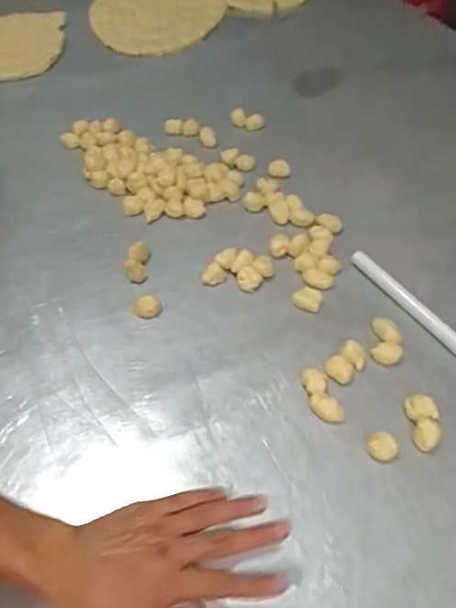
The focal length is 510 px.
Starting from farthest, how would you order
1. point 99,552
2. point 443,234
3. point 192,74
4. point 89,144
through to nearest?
1. point 192,74
2. point 89,144
3. point 443,234
4. point 99,552

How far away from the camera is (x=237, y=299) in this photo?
27.35 inches

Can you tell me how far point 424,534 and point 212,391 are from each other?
26.4cm

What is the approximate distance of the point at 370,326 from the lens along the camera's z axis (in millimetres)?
661

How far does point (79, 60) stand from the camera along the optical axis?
1.081 m

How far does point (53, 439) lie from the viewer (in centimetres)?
57.5

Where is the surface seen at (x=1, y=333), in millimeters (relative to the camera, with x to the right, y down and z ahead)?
(-295, 38, 660)

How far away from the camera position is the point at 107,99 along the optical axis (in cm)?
103.3

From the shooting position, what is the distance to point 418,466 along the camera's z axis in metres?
0.564

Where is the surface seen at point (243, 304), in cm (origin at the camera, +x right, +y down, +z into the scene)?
(2.1, 0.1, 68.7)

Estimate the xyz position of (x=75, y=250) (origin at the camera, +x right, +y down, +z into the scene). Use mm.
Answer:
(-227, -79, 754)

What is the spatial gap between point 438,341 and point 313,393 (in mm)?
177

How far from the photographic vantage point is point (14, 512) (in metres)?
0.416

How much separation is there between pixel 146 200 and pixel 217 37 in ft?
1.801

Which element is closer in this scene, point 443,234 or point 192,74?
point 443,234

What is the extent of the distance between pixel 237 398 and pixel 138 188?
38.9 cm

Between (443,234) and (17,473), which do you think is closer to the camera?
(17,473)

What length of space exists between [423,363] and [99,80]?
82.7 centimetres

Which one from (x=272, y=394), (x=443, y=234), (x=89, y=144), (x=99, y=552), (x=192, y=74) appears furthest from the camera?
(x=192, y=74)

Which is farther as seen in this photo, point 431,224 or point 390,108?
point 390,108

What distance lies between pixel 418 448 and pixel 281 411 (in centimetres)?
15.3

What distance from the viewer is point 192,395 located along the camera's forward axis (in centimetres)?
60.9

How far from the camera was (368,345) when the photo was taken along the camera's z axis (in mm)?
649
